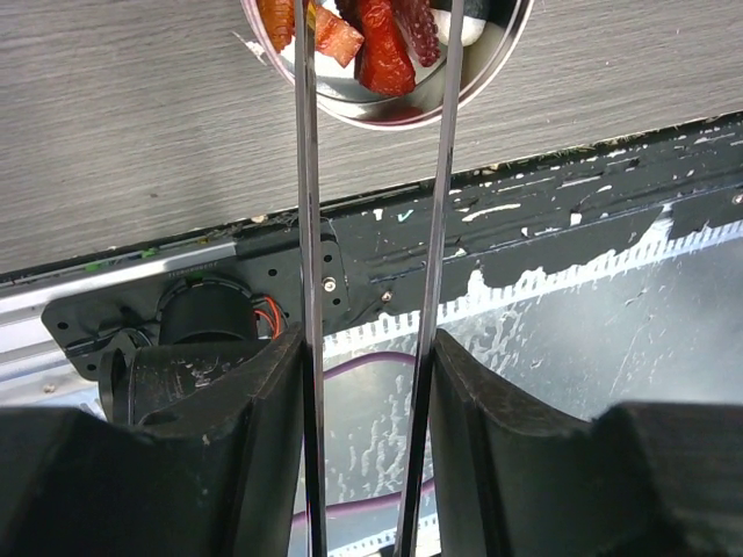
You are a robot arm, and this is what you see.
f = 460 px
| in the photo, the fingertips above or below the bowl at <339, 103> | below |
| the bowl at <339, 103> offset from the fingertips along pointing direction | 13.4 centimeters |
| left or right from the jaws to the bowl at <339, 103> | left |
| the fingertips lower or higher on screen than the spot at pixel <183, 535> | higher |
